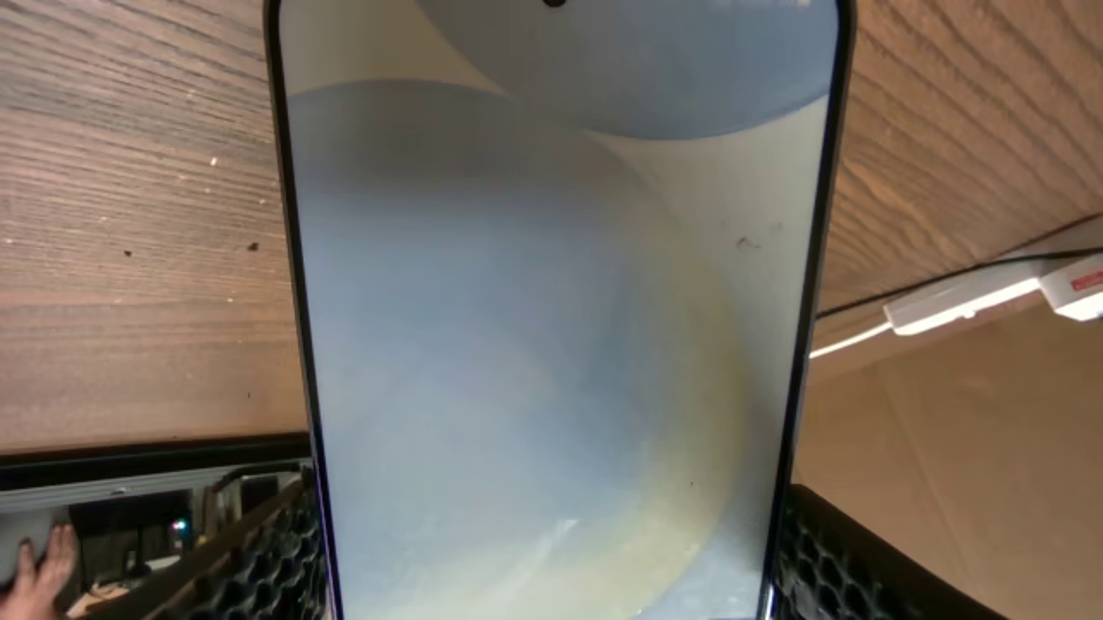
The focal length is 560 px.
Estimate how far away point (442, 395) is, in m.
0.081
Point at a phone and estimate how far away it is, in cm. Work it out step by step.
Position in the image: (557, 155)
Endpoints: (297, 310), (812, 310)
Span in pixels = 812 − 297 = 515 px
Real span ≈ 7.2 cm
Depth = focal length × real span / span in pixels = 560 × 7.2 / 515 = 7.8 cm
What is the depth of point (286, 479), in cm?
39.8
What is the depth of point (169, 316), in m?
0.202
